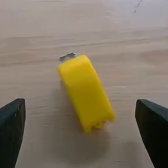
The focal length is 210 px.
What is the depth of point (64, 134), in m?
0.12
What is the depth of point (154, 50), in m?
0.14
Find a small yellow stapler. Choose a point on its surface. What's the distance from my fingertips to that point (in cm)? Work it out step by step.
Where the fingertips would meet: pixel (80, 110), depth ~ 11.0 cm
Small yellow stapler: pixel (86, 93), depth ~ 10.7 cm
Forward = object depth - fingertip depth = 10.7 - 11.0 = -0.3 cm
Right of the fingertips ~ 0.3 cm
Down from the fingertips ~ -0.9 cm
Total distance = sqrt(forward**2 + right**2 + down**2) = sqrt((-0.3)**2 + 0.3**2 + (-0.9)**2) = 1.0 cm
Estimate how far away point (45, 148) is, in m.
0.12
